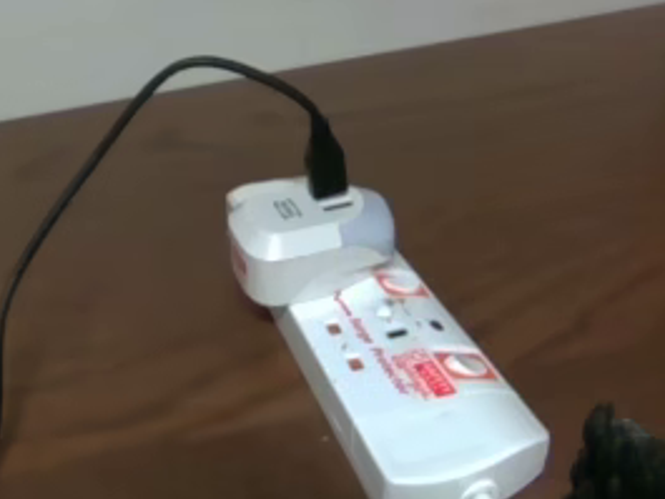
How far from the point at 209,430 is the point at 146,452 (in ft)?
0.089

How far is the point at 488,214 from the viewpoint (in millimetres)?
467

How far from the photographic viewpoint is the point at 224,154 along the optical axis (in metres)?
0.528

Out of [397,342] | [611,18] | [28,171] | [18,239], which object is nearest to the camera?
[397,342]

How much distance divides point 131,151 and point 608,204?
286 millimetres

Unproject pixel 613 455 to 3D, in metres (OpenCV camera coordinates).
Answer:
(0.028, 0.021, 0.094)

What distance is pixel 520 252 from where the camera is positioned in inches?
17.21

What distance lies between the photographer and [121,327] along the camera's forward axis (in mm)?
382

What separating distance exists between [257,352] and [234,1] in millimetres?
324

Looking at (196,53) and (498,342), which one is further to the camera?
(196,53)

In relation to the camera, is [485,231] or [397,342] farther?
[485,231]

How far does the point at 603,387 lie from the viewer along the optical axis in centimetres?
35.7

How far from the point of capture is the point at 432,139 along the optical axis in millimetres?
542

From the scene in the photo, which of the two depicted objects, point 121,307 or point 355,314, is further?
point 121,307

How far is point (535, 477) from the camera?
306mm

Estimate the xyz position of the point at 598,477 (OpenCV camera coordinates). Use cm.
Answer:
(2.7, 2.3, 9.4)

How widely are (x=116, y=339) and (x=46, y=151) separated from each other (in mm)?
215

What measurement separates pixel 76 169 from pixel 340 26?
0.799ft

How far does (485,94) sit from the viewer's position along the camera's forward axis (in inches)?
23.43

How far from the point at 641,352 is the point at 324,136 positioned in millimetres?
158

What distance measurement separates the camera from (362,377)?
1.056 feet

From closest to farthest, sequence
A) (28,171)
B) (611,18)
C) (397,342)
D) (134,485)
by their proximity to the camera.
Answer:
(134,485) → (397,342) → (28,171) → (611,18)

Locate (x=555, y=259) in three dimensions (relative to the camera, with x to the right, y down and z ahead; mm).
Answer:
(105, 4, 431)
